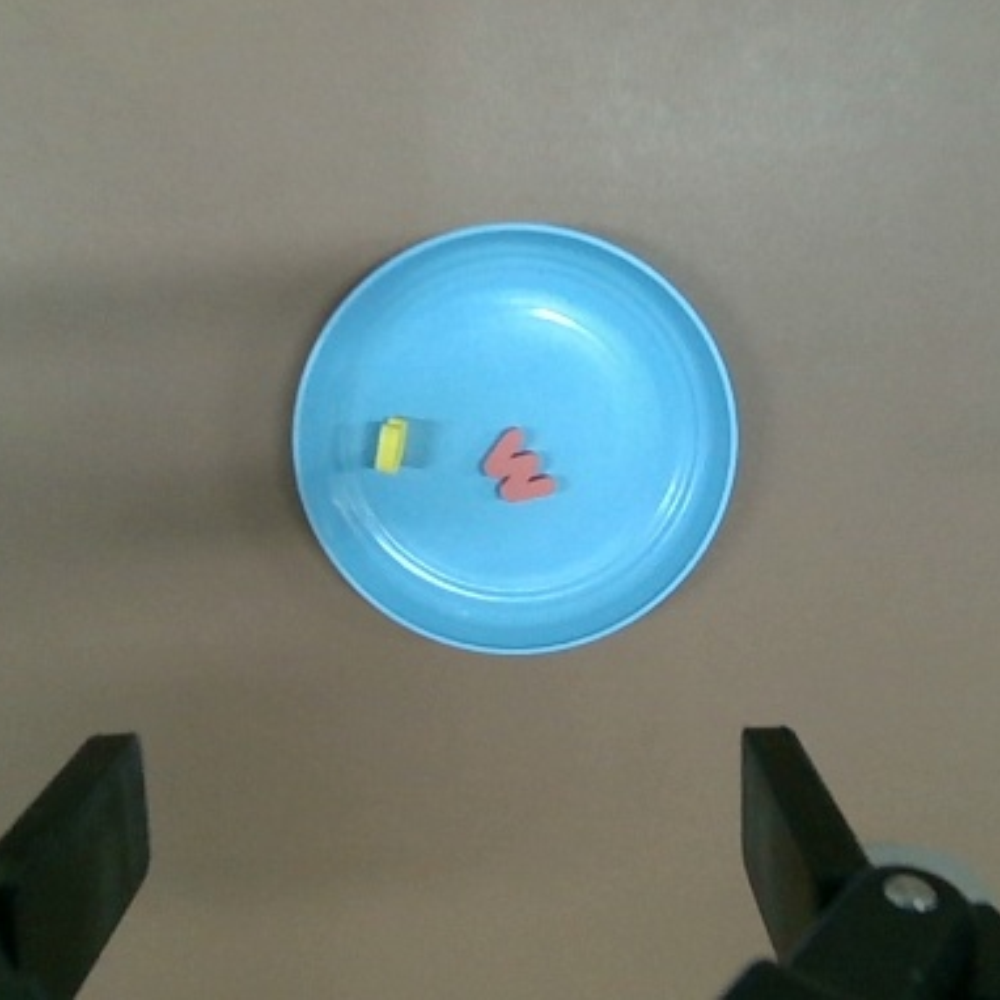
Q: Sideways adjustment for the blue plate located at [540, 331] (millimeters)?
A: right by 26
Q: Give me the depth of the blue plate. Answer in millimeters. Leave out the unit.
A: 461
